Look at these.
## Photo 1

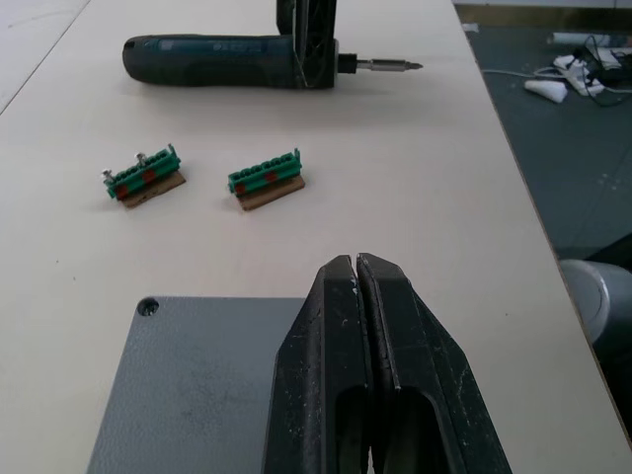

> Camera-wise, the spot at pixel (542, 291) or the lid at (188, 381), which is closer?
The nearer one is the lid at (188, 381).
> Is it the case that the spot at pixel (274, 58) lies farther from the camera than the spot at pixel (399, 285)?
yes
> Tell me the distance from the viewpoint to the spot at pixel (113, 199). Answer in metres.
Somewhere near 0.227 m.
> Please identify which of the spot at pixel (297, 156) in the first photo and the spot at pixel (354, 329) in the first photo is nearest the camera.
the spot at pixel (354, 329) in the first photo
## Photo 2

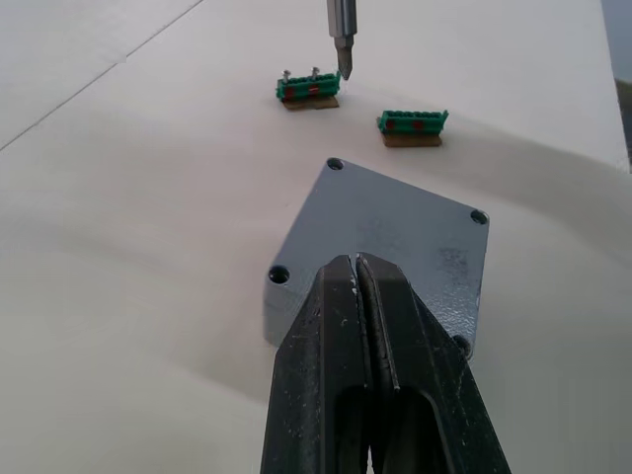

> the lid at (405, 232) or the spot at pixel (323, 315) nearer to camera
The closer one is the spot at pixel (323, 315).
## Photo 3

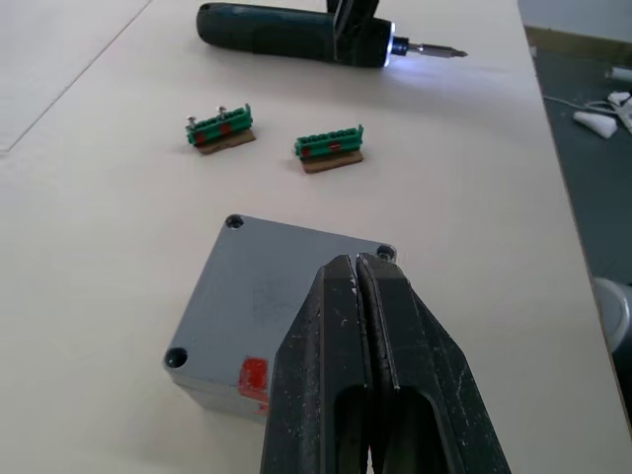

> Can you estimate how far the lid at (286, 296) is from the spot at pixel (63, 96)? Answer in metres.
Roughly 0.247 m.
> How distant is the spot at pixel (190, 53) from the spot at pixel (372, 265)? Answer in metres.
Roughly 0.297 m in a straight line.
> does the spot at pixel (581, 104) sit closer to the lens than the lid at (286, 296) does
no
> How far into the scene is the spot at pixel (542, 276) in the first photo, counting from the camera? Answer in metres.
I'd estimate 0.190 m.
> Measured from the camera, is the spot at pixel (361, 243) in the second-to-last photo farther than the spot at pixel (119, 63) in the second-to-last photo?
no
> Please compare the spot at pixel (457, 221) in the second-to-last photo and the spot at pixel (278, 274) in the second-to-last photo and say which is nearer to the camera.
It's the spot at pixel (278, 274) in the second-to-last photo.
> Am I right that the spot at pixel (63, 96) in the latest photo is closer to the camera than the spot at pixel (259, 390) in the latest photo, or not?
no
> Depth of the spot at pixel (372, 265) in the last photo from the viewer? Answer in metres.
That's 0.080 m.
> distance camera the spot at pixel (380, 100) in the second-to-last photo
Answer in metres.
0.274 m or so.
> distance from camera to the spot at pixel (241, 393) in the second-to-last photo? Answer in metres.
Its depth is about 0.143 m.
